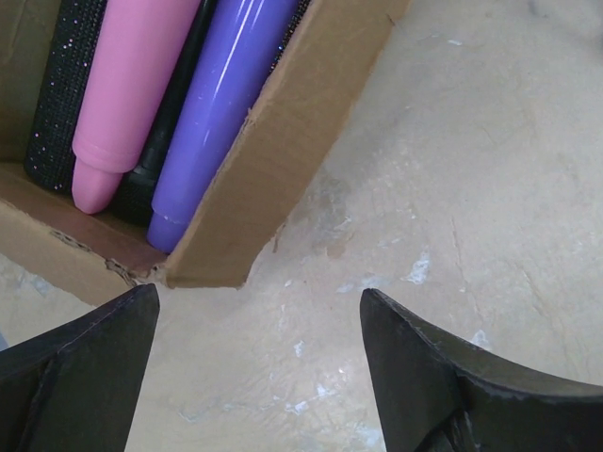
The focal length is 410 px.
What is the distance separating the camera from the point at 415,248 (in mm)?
301

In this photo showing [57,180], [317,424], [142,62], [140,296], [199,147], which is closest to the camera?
[140,296]

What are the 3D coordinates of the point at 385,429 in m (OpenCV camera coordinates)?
(0.024, 0.057, 0.115)

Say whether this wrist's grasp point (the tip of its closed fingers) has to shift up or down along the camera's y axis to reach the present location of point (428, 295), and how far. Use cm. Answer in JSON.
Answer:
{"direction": "down", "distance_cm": 2.6}

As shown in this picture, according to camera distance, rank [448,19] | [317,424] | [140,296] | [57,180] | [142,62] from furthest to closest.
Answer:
1. [317,424]
2. [448,19]
3. [57,180]
4. [142,62]
5. [140,296]

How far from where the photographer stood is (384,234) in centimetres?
30.1

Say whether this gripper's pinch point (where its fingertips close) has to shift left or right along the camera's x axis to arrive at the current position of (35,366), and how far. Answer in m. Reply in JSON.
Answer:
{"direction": "left", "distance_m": 0.034}

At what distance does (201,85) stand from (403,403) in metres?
0.155

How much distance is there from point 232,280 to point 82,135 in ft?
0.338

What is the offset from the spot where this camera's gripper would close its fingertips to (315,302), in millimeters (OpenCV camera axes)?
(26, 33, 161)

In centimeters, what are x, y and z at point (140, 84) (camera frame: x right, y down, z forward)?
(-7.2, -6.3, 17.6)

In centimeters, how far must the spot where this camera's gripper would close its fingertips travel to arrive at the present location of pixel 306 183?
8.6

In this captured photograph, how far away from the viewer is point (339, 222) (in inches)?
11.88

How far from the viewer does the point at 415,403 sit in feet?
0.298

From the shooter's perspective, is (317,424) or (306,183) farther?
(317,424)

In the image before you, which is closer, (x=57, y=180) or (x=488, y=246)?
(x=57, y=180)

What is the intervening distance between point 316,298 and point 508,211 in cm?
15.1

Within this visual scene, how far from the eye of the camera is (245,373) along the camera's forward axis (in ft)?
1.043

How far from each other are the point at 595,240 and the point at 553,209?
0.120 ft

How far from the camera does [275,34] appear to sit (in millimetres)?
174

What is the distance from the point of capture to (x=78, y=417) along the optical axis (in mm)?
85

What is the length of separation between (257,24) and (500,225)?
0.220 meters

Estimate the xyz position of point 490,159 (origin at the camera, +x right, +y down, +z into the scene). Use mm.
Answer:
(132, -47, 292)

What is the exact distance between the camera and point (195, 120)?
7.48 inches

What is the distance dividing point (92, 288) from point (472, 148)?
258 mm

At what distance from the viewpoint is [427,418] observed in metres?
0.084
